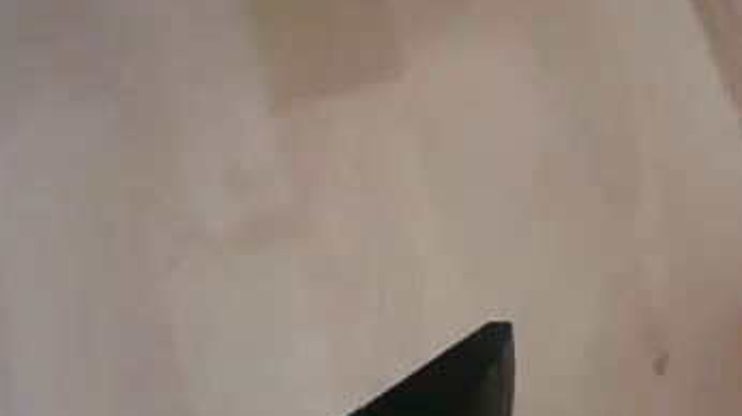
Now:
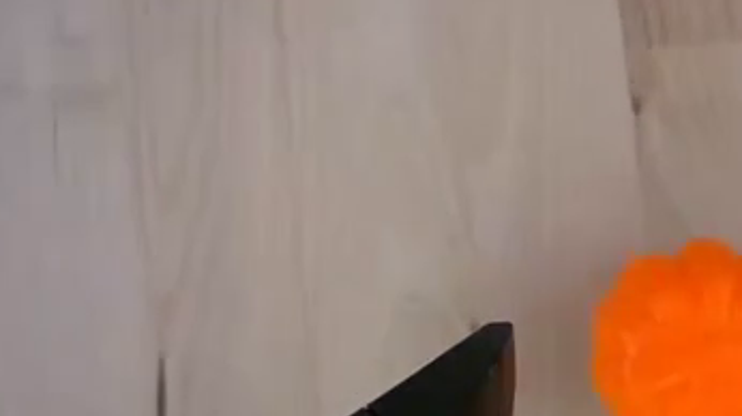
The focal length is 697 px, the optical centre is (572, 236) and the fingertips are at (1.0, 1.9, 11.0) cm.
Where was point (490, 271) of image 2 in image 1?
[660, 307]
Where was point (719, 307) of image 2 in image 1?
out of view
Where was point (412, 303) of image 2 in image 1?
[598, 349]
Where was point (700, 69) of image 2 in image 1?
out of view
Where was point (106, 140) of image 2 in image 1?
[284, 258]
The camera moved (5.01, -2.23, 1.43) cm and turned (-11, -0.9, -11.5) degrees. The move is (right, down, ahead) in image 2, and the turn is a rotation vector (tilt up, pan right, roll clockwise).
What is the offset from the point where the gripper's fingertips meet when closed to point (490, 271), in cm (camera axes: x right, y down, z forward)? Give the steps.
Match in image 1: (660, 307)
Lens distortion: small
Without the rotation = (660, 307) rotated by (11, 0.9, 11.5) degrees = (668, 191)
Parallax in x = 668 - 490 = 178 px
Pixels from centre = 668 - 572 = 96 px
Depth = (focal length * move right - pixels from centre * move ahead) / parallax = (697 * 5.01 - 96 * 1.43) / 178 = (3491.97 - 137.28) / 178 = 3354.69 / 178 = 18.8 cm
Right of the camera = (x - centre x) * depth / focal length = (490 - 572) * 18.8 / 697 = -2.2 cm
Down from the camera = (y - centre y) * depth / focal length = (271 - 236) * 18.8 / 697 = 0.9 cm
From the fingertips = (right, down, depth) - fingertips = (-2.2, 0.9, 18.8) - (1.0, 1.9, 11.0) = (-3.2, -1.0, 7.8) cm
Is that point where the fingertips would close? no
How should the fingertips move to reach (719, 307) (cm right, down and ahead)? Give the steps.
Match in image 1: out of view, so can't triangulate
Depth by eye ~ 15.0 cm
Right of the camera = (x - centre x) * depth / focal length = (719 - 572) * 15.0 / 697 = 3.2 cm
Down from the camera = (y - centre y) * depth / focal length = (307 - 236) * 15.0 / 697 = 1.5 cm
From the fingertips = (right, down, depth) - fingertips = (3.2, 1.5, 15.0) - (1.0, 1.9, 11.0) = (2.2, -0.4, 4.0) cm
Is that point where the fingertips would close? no
